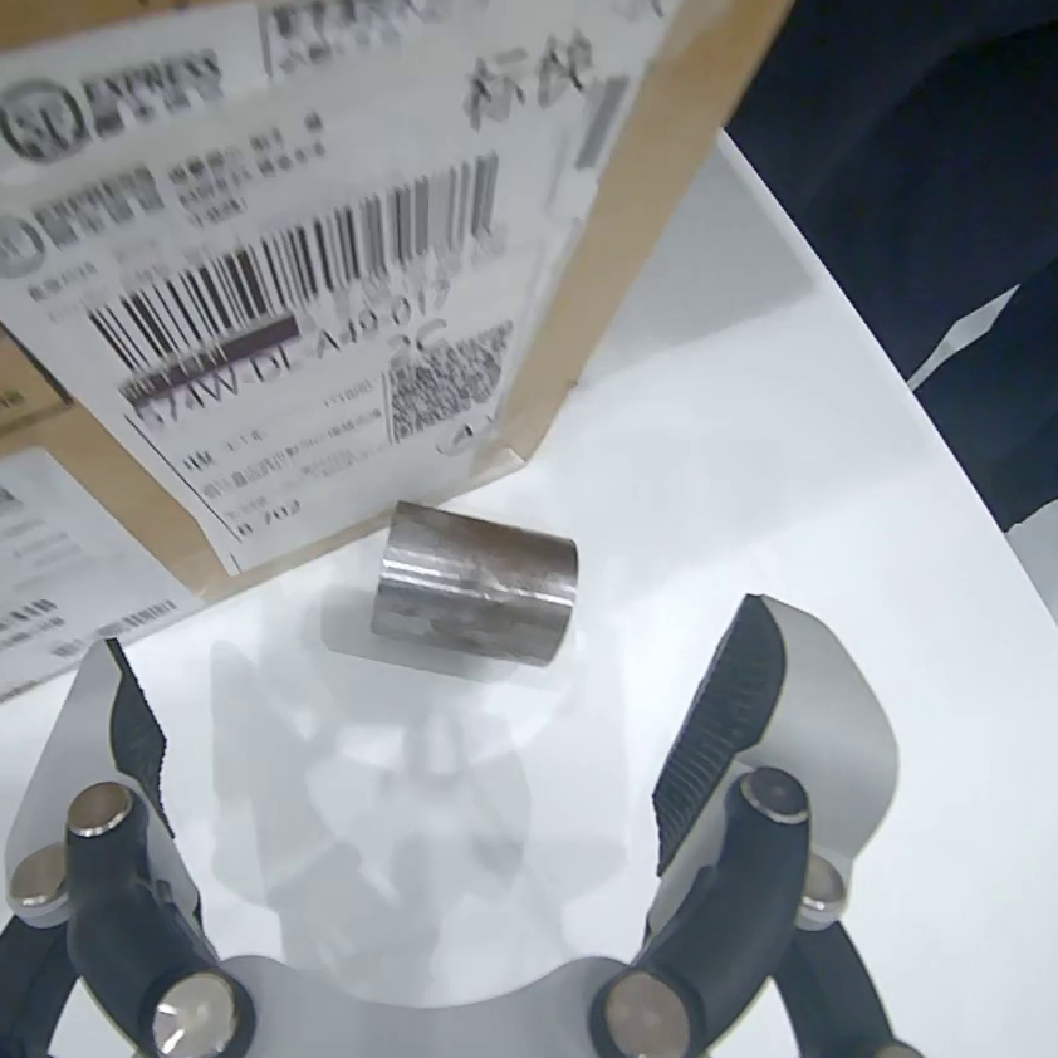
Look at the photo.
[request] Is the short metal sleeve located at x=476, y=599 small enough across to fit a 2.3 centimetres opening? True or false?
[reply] False.
